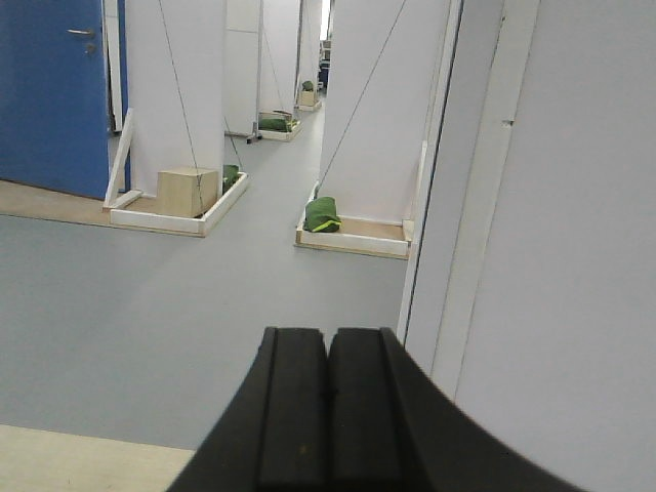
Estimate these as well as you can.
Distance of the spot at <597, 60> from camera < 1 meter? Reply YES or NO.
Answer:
YES
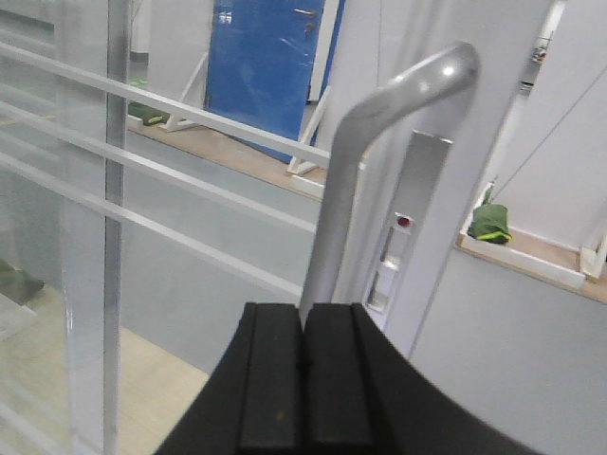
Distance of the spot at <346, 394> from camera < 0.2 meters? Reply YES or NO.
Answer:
YES
